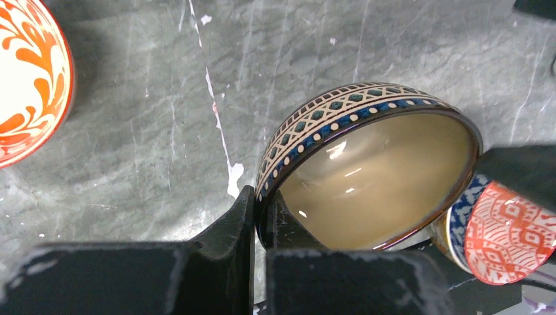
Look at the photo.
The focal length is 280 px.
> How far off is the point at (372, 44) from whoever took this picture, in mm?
267 millimeters
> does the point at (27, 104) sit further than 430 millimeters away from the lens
no
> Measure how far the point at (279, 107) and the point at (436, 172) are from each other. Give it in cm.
13.9 centimeters
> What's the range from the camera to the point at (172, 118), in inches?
9.0 inches
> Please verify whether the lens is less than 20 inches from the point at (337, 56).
yes
